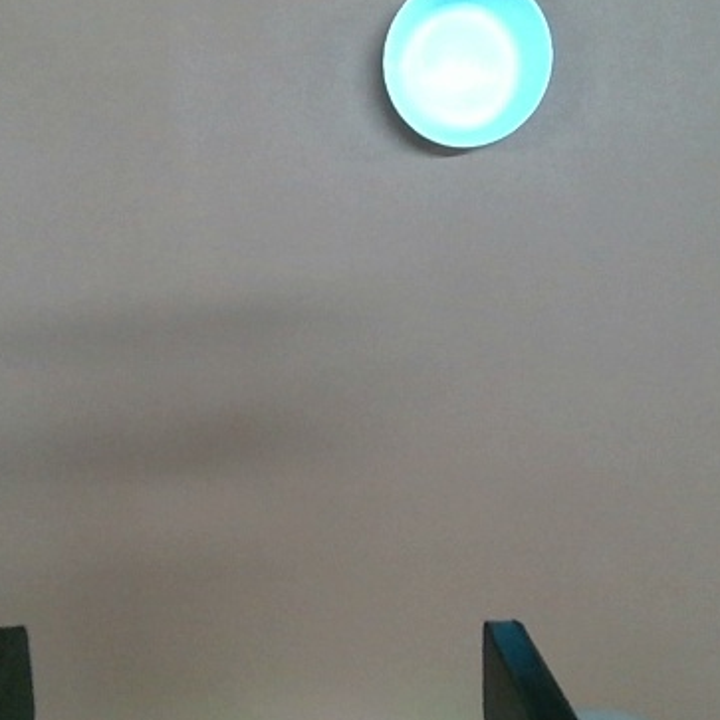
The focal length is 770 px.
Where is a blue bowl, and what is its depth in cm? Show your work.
Location: (469, 54)
Edges: (393, 22), (542, 96)
Size in pixels = √((542 - 393)² + (96 - 22)²) = 166 px
Physical size ≈ 12.2 cm
Distance from the camera = focal length × physical size / size in pixels = 770 × 12.2 / 166 = 56.6 cm
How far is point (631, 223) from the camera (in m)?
0.599
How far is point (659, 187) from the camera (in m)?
0.592
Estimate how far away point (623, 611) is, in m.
0.670
